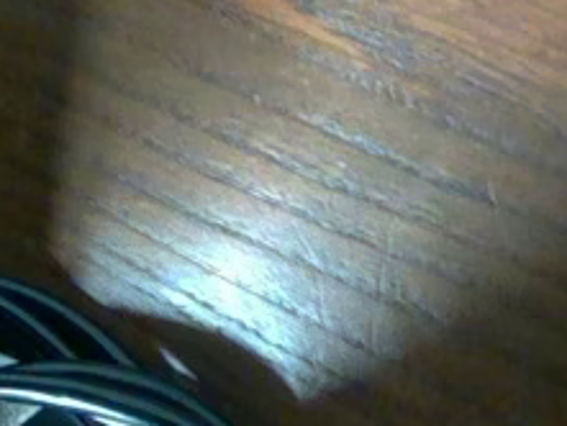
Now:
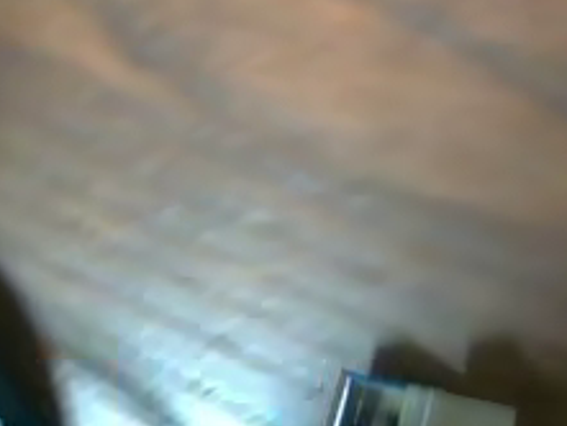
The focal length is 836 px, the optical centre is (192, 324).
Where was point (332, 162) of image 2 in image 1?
[524, 114]
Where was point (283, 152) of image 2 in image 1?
[469, 103]
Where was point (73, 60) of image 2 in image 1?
[227, 1]
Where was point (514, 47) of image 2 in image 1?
out of view
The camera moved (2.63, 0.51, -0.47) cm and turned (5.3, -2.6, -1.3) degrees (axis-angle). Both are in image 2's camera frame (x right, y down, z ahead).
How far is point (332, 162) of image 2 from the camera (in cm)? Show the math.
Match in image 1: (524, 114)
Lens distortion: small
With the camera's turn undone = (524, 114) rotated by (-5.3, 2.6, 1.3) degrees = (566, 199)
Parallax in x = 566 − 332 = 234 px
Pixels from centre = 566 − 192 = 374 px
Depth = (focal length × move right − pixels from centre × move ahead) / parallax = (836 × 2.63 − 374 × (-0.47)) / 234 = (2198.68 − (-175.78)) / 234 = 2374.46 / 234 = 10.1 cm
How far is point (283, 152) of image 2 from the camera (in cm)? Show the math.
Match in image 1: (469, 103)
Lens distortion: small
With the camera's turn undone = (469, 103) rotated by (-5.3, 2.6, 1.3) degrees = (510, 188)
Parallax in x = 510 − 283 = 227 px
Pixels from centre = 510 − 192 = 318 px
Depth = (focal length × move right − pixels from centre × move ahead) / parallax = (836 × 2.63 − 318 × (-0.47)) / 227 = (2198.68 − (-149.46)) / 227 = 2348.14 / 227 = 10.3 cm
